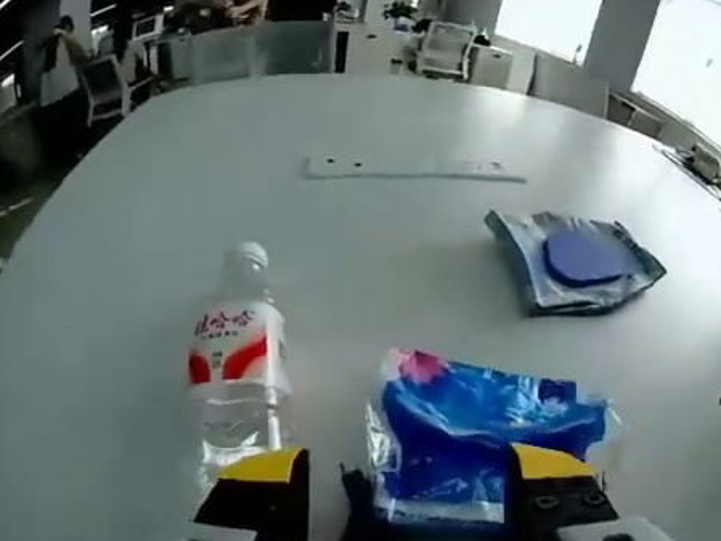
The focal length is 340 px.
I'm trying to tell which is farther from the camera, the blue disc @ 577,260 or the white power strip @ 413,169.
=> Out of the blue disc @ 577,260 and the white power strip @ 413,169, the one further from the camera is the white power strip.
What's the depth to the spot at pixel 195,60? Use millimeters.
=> In this image, the depth of the spot at pixel 195,60 is roughly 759 mm.
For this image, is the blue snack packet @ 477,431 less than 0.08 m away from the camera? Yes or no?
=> no
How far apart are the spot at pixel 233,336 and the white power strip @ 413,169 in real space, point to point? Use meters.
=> In the real scene, the spot at pixel 233,336 and the white power strip @ 413,169 are separated by 0.316 m, point to point.
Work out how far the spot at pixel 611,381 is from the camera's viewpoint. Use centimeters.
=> Along the camera's viewing axis, the spot at pixel 611,381 is 19.8 cm out.
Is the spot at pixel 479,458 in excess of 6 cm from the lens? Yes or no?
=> yes
